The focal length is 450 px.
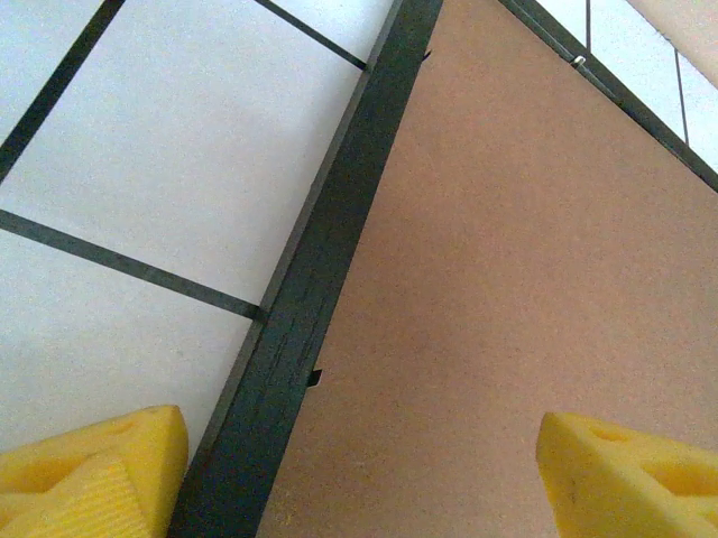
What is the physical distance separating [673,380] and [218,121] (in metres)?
0.224

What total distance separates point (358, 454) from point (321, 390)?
1.9cm

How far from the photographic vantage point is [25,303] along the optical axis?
0.303 ft

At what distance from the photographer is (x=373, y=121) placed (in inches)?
5.49

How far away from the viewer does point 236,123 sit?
5.06 inches

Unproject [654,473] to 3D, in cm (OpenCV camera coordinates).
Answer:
(4.7, 3.2, 6.9)

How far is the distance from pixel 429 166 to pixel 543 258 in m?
0.063

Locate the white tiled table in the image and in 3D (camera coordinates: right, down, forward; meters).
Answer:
[146, 146], at (-0.054, -0.032, 0.114)

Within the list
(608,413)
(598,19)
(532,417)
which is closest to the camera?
(532,417)

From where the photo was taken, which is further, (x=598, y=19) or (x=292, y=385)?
(x=598, y=19)

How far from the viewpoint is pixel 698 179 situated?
282mm

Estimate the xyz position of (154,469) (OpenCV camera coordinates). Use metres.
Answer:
(-0.036, 0.036, 0.079)

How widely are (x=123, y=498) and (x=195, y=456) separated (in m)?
0.026

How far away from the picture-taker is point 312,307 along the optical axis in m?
0.111

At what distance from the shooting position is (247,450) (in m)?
0.093

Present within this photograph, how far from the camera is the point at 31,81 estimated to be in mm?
104

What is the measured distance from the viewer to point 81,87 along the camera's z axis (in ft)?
0.360

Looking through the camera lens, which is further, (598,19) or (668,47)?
(668,47)

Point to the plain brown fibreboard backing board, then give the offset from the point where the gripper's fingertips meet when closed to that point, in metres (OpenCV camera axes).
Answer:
(505, 280), offset (0.054, -0.031, 0.073)
